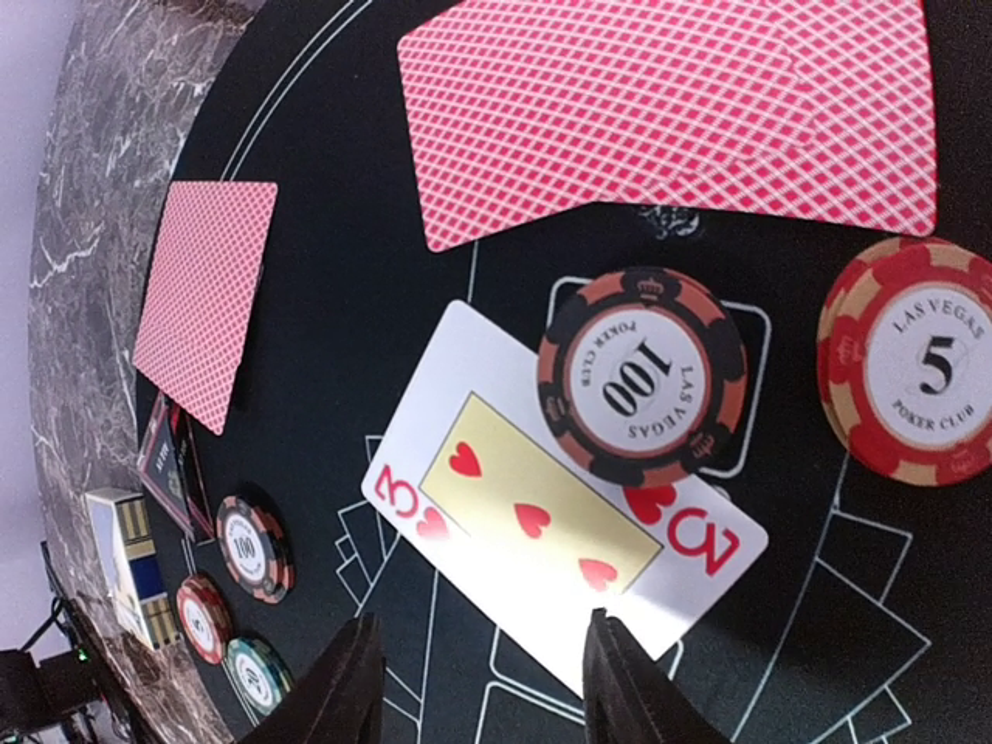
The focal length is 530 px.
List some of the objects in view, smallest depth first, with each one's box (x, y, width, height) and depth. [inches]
red poker chip: [828, 240, 164, 247], 2.6 in
black poker mat: [175, 0, 817, 744], 3.1 in
black poker chip: [538, 267, 209, 220], 3.6 in
red patterned playing card: [398, 0, 538, 251], 4.2 in
white playing card: [363, 301, 404, 393], 5.0 in
black poker chip: [217, 494, 79, 110], 6.8 in
red patterned playing card: [135, 181, 142, 255], 7.1 in
green poker chip: [225, 637, 66, 79], 7.2 in
red poker chip: [177, 574, 57, 91], 7.8 in
small cardboard box: [85, 488, 95, 163], 9.2 in

